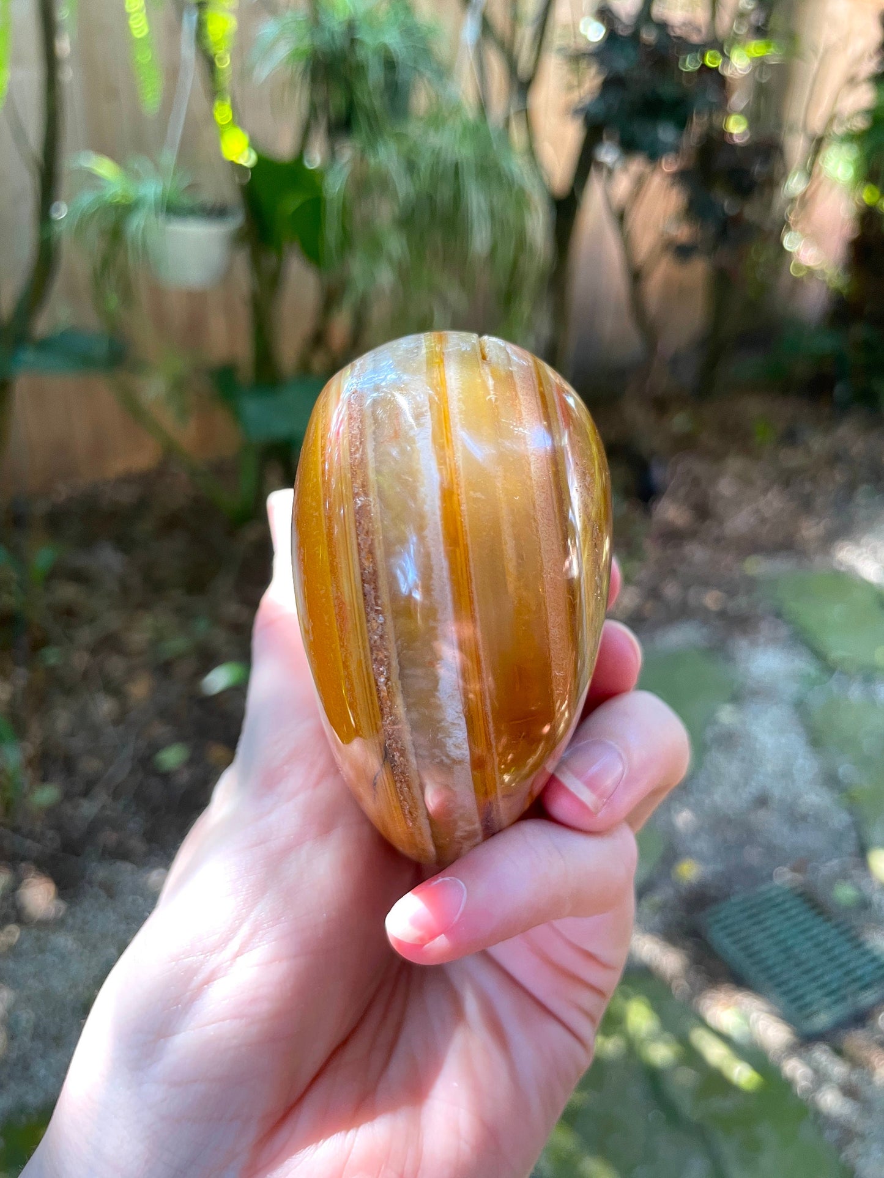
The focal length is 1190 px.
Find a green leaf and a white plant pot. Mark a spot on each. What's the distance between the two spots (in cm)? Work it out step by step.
Green leaf: at (70, 354), depth ≈ 196.2 cm
White plant pot: at (193, 250), depth ≈ 192.7 cm
Gap across the image ≈ 26.4 cm
Depth gap = 196.2 − 192.7 = 3.5 cm
Straight-line distance = √(gap across the image² + depth gap²) = √(26.4² + 3.5²) = 26.6 cm
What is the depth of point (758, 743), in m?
2.054
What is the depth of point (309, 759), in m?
1.241
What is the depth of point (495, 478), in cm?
98.5
